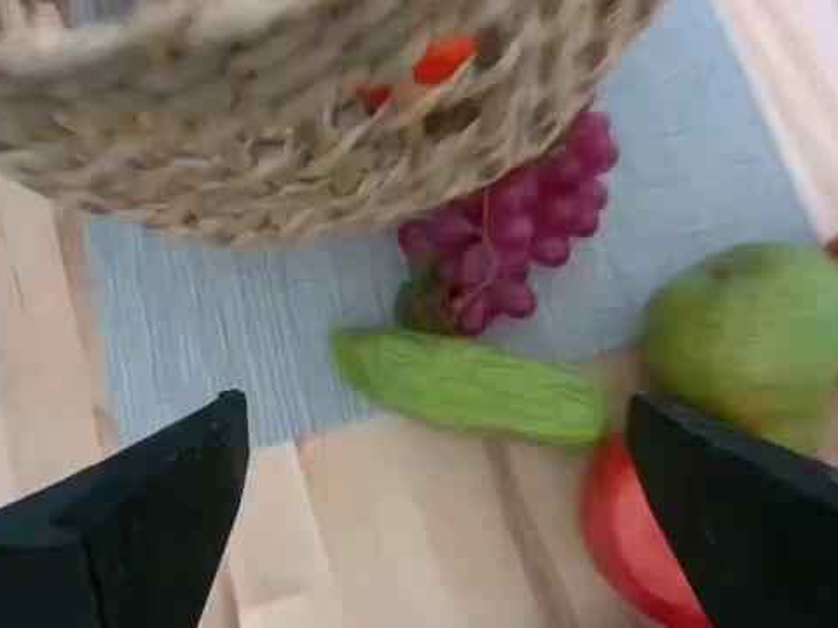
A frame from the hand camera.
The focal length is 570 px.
(1) Which side of the photo, bottom or top, should a crop start from so that the red tomato at pixel column 632, row 557 disappears before the green cucumber? Return JSON.
Solution: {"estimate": "bottom"}
(2) With sorted(objs, key=lambda o: -o.x), would the basket at pixel column 166, row 110 appear after or before a detection at the image's centre column? Return JSON.
Solution: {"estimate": "after"}
(3) If we keep only the pixel columns to the left of the red tomato at pixel column 632, row 557's center, is the green cucumber's center kept? Return JSON.
Solution: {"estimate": "yes"}
(4) Suppose the gripper picks items starting from the bottom of the frame and working up. Which of the green cucumber or the red tomato at pixel column 632, row 557 does it pick second? Return JSON.
Solution: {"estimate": "the green cucumber"}
(5) If the image were flipped left-to-right, on which side of the green cucumber would the red tomato at pixel column 632, row 557 be, left or right? Return JSON.
Solution: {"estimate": "left"}
